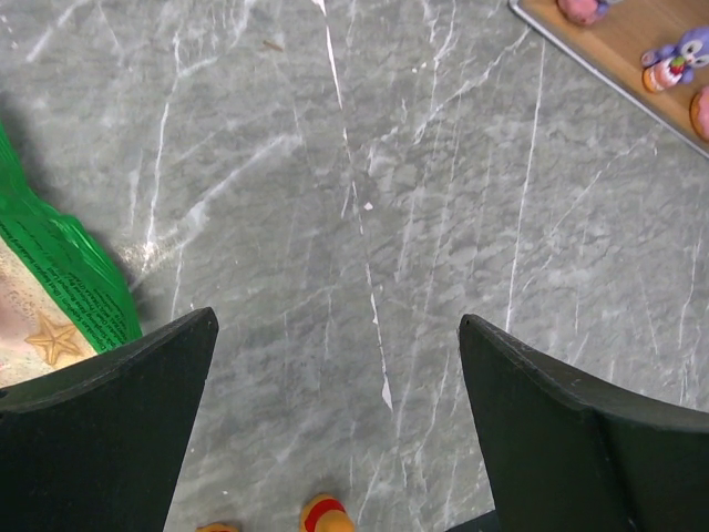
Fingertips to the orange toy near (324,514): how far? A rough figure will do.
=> 184 millimetres
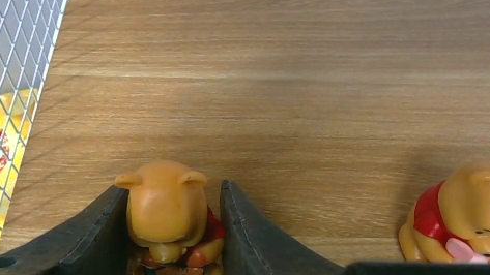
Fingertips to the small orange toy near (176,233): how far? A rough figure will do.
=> 39 millimetres
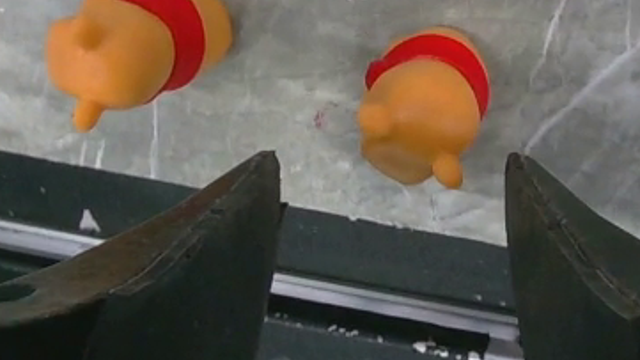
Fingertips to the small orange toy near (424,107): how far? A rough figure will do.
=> 21 millimetres
